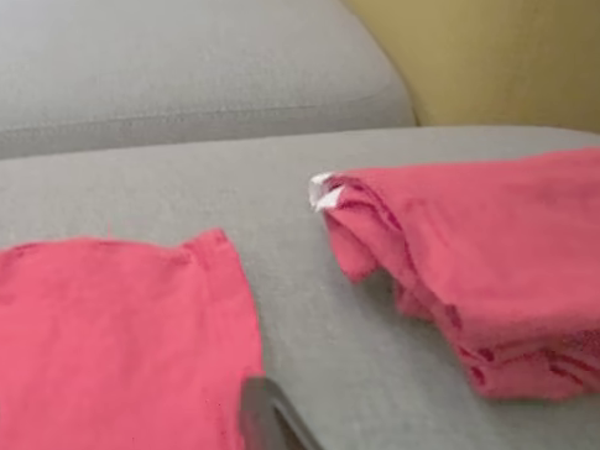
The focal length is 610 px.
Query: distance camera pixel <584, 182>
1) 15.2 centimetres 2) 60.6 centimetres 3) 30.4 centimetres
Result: 3)
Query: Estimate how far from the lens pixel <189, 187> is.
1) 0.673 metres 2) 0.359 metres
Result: 2)
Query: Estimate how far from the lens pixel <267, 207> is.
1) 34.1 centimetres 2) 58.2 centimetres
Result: 1)
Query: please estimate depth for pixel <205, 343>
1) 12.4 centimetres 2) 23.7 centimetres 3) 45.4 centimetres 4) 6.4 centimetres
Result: 2)
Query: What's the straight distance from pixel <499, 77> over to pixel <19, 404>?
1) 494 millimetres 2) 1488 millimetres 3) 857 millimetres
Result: 1)
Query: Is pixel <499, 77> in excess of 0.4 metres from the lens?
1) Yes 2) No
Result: 1)
